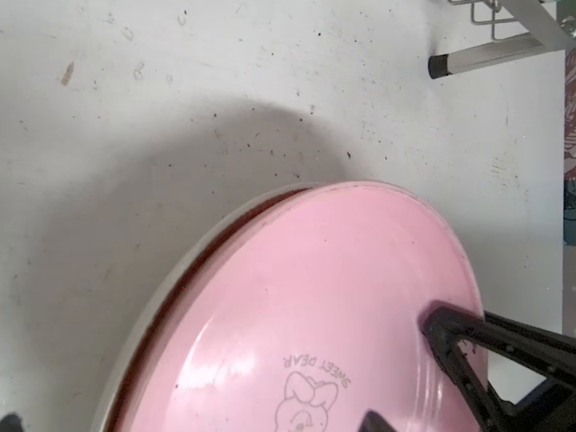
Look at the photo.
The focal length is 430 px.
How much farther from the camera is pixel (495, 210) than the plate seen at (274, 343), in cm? 27.6
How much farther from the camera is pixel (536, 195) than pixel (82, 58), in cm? 43.1
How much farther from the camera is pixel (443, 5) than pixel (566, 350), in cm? 13.1
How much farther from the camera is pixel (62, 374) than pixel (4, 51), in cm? 2.1
